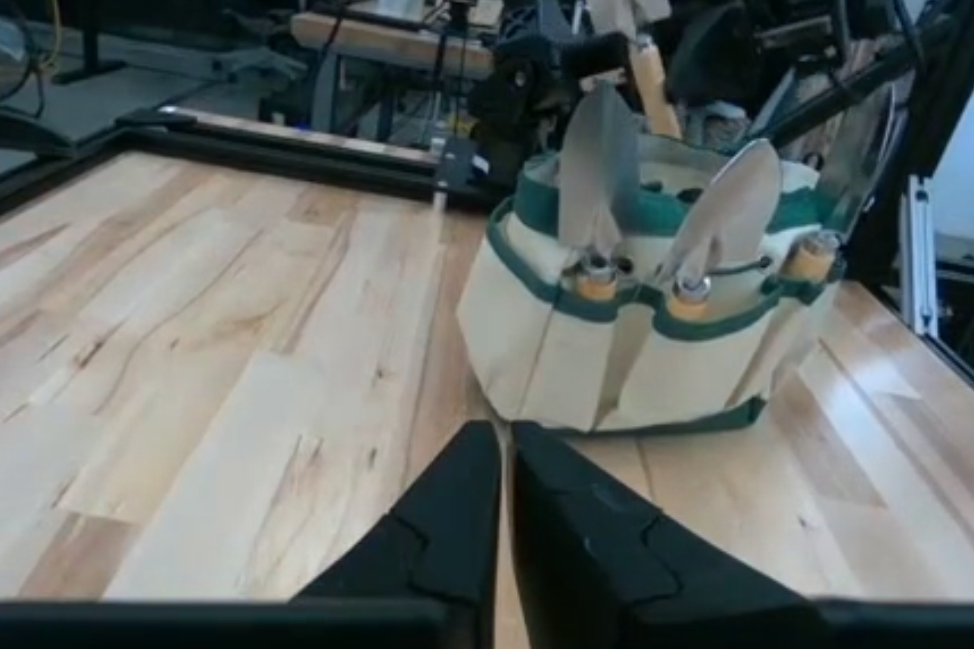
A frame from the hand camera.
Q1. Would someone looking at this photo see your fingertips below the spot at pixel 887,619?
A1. No.

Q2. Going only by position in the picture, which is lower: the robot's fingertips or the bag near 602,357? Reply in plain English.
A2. The robot's fingertips are lower in the picture.

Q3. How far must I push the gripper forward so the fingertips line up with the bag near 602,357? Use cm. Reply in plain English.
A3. To be level with the bag near 602,357, the gripper must still advance 24.3 cm.

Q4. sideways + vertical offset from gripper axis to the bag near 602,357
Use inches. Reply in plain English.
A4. The sideways and vertical offset from the gripper's axis to the bag near 602,357 is 2.8 in right and 3.2 in down.

